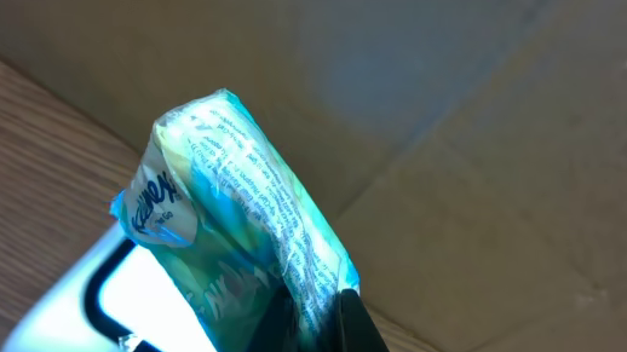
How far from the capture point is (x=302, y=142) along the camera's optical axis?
238 millimetres

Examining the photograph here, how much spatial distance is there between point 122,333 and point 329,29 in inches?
6.27

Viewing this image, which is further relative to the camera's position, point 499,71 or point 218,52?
point 218,52

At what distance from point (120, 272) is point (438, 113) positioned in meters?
0.161

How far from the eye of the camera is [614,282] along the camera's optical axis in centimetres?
21.7

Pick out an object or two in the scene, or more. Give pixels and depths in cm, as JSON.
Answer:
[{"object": "white box-shaped barcode scanner", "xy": [59, 330], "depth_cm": 14.5}, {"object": "cardboard wall", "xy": [490, 93], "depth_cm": 18.1}, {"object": "small plastic-wrapped tissue pack", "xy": [235, 211], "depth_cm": 8.4}]

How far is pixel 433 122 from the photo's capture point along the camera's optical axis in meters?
0.200

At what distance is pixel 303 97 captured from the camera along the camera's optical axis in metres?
0.220

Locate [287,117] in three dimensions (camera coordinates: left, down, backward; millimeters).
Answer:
(15, -34, -232)

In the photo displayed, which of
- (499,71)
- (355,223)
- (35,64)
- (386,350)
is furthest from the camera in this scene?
(35,64)

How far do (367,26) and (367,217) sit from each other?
12.0cm

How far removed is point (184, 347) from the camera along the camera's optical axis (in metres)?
0.155

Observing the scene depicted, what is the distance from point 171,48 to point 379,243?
0.179m

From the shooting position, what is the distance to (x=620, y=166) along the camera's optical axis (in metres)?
0.179

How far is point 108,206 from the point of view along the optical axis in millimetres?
247

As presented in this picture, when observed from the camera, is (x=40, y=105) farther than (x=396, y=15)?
Yes

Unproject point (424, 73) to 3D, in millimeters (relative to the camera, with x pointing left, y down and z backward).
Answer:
(-54, -50, -187)

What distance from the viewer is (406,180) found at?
0.745 ft
